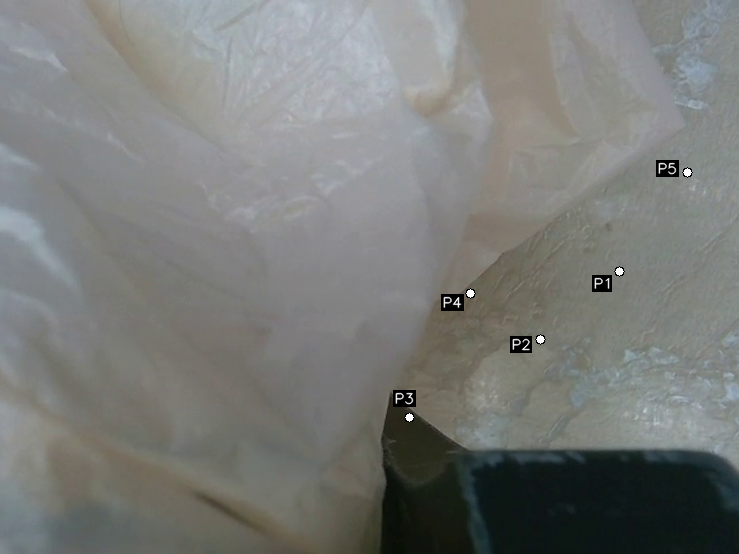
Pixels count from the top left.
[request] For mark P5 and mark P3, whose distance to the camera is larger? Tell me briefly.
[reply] It's mark P5.
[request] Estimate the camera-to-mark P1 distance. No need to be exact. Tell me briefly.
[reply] Mark P1 sits about 0.21 m away.
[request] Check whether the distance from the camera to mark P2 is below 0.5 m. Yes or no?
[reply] Yes
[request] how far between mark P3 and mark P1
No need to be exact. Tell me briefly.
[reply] It comes to 0.15 m.
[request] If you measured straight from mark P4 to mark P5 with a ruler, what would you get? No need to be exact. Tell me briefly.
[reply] Approximately 0.10 m.
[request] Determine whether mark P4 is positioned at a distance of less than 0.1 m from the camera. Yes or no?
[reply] No
